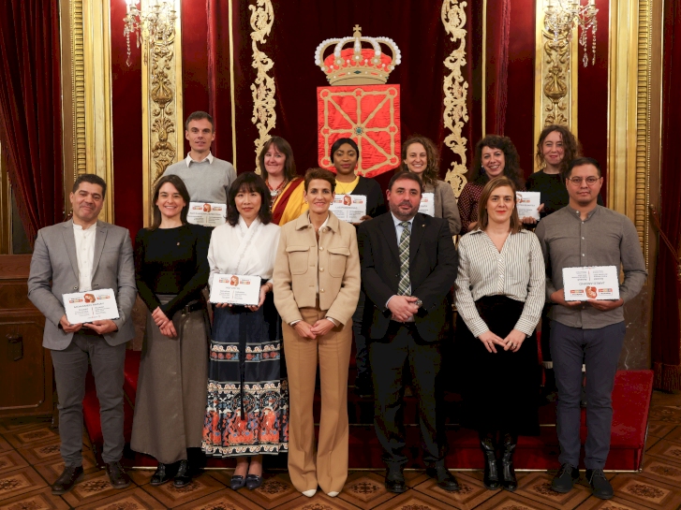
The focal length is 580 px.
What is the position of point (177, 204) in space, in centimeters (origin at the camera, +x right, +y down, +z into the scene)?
(-87, -27, 311)

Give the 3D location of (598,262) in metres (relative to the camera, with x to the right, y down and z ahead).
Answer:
(1.33, 0.04, 3.02)

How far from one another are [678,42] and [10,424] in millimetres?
5963

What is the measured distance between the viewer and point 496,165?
353cm

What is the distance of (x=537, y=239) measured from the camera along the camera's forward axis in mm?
3039

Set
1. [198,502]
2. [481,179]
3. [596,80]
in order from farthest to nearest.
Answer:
1. [596,80]
2. [481,179]
3. [198,502]

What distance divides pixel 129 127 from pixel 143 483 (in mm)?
3076

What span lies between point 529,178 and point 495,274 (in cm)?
106

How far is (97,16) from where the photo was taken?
16.3ft

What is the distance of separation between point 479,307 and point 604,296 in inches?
24.0

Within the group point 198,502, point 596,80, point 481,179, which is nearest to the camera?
point 198,502

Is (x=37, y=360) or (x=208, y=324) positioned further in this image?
(x=37, y=360)

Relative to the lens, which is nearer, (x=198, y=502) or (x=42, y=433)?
(x=198, y=502)

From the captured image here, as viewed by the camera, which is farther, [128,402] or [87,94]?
[87,94]

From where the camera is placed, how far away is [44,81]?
478cm

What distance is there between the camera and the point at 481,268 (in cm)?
301

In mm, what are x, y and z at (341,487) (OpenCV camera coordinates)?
(5, 1219, 3061)

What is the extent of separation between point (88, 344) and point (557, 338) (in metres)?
2.49

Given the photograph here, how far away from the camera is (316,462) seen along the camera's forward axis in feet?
10.3

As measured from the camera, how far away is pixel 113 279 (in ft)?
10.4

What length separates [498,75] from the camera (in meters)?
4.89

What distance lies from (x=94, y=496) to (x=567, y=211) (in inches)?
116

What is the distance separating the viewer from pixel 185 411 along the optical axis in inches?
124
